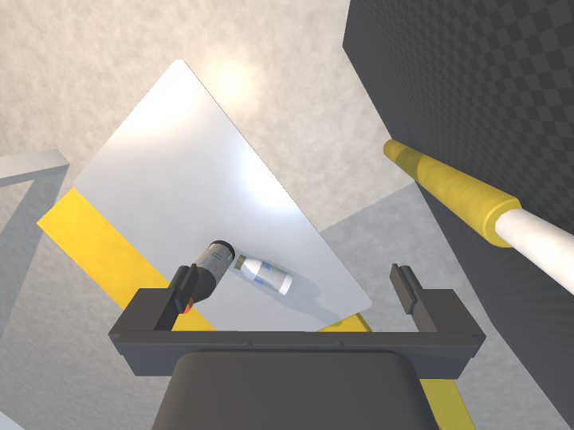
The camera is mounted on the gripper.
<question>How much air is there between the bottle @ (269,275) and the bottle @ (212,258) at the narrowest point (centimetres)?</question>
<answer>1.0</answer>
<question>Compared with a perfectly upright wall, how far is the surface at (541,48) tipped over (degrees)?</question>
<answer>0</answer>
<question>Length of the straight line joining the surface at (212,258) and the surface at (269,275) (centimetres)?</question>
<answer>11.4</answer>
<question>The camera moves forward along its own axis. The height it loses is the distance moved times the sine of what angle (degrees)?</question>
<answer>66</answer>
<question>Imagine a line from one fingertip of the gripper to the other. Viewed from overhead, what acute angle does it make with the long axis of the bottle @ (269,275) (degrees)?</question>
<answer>25</answer>
